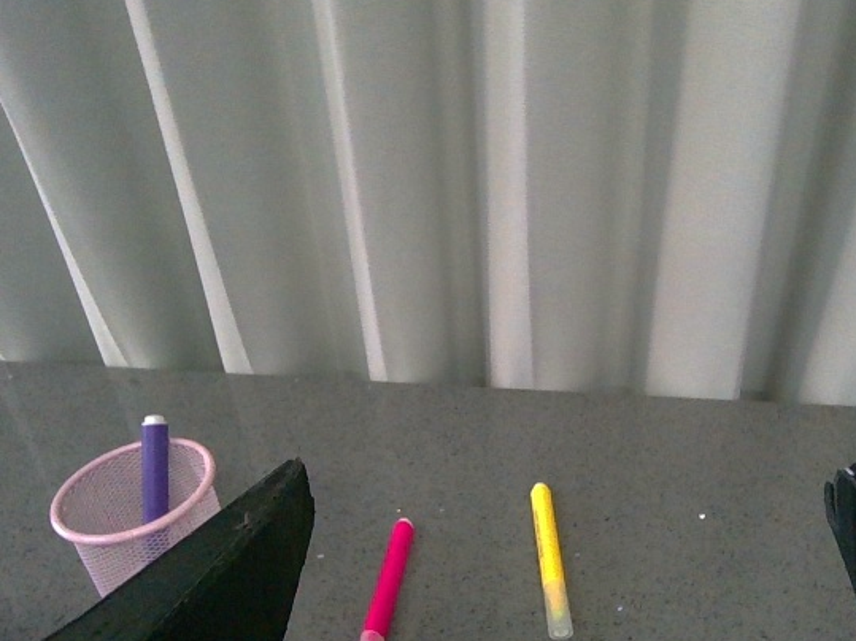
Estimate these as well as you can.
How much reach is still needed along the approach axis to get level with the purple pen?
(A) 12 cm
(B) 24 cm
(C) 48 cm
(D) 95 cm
(B)
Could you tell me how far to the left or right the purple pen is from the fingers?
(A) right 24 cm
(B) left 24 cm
(B)
